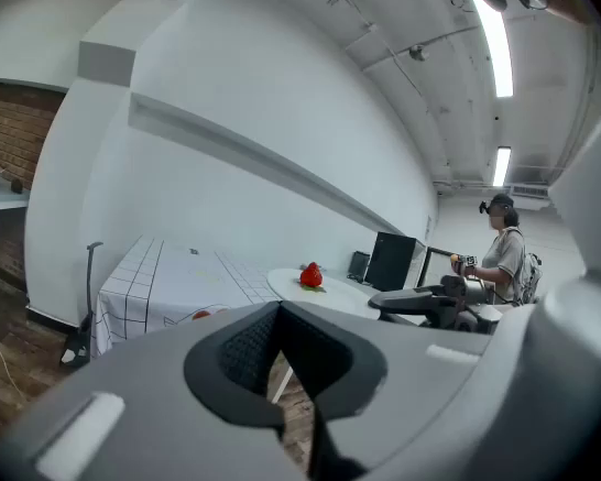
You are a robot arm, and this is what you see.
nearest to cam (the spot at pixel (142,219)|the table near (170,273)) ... The table near (170,273).
